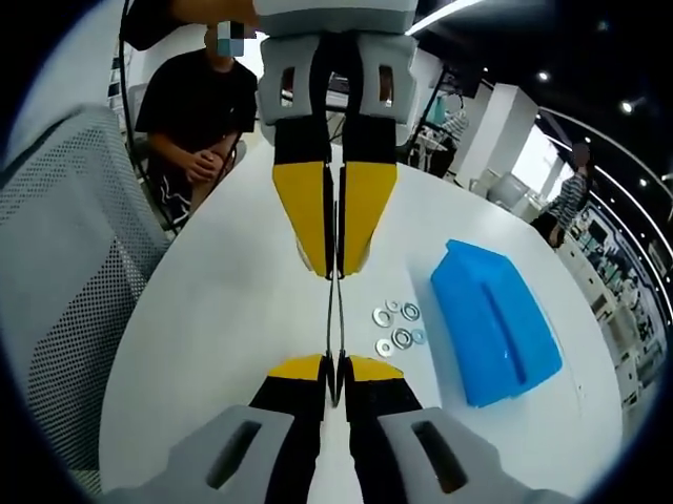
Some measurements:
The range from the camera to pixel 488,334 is 14 centimetres.
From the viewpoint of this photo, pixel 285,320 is 16 centimetres away.
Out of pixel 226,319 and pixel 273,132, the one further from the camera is pixel 226,319.
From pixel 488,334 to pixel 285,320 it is 16 centimetres.
